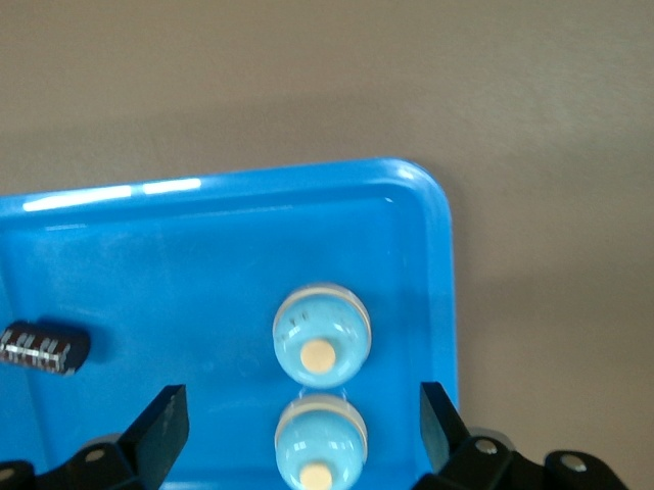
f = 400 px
Question: Suppose the image is cut down the middle and the two halves trade places. Would the small capacitor at (48, 347) then sit in the right-hand half?
A) no B) yes
Answer: B)

Question: Relative to the gripper, which way, left or right in the camera view, is the small capacitor at (48, 347)'s sideways misalignment?
A) right B) left
Answer: B)

